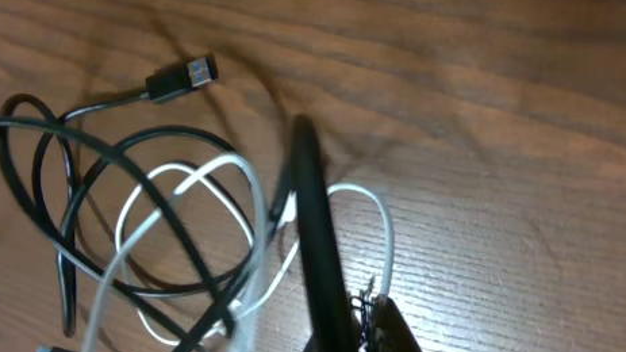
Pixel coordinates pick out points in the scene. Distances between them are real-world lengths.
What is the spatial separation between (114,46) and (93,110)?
0.039m

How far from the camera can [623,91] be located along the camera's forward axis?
16.3 cm

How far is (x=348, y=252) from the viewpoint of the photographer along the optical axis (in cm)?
21.8

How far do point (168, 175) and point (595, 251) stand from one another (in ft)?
0.713

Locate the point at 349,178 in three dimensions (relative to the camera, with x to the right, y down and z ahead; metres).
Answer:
(0.018, 0.001, 0.213)

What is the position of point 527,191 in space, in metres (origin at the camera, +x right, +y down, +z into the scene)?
(0.093, 0.007, 0.182)

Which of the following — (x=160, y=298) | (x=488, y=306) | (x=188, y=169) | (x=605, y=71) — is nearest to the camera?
(x=605, y=71)

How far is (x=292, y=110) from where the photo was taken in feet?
0.719

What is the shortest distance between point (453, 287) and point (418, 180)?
0.053 meters

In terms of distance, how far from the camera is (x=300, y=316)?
0.234 m

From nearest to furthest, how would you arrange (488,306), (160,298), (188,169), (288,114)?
1. (488,306)
2. (288,114)
3. (188,169)
4. (160,298)

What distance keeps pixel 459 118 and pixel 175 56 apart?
15.2cm

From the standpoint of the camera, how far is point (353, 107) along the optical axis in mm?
207

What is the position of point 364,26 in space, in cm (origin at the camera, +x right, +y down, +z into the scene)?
(2.4, -6.8, 19.9)

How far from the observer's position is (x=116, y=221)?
0.273m

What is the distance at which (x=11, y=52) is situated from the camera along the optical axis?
286 millimetres

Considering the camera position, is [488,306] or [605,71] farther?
[488,306]

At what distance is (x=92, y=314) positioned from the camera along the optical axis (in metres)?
0.294

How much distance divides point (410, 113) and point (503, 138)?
42 millimetres

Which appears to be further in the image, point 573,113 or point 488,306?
point 488,306

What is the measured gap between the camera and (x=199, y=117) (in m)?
0.240

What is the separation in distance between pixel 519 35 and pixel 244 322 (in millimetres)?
201

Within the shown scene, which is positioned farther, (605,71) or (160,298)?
(160,298)
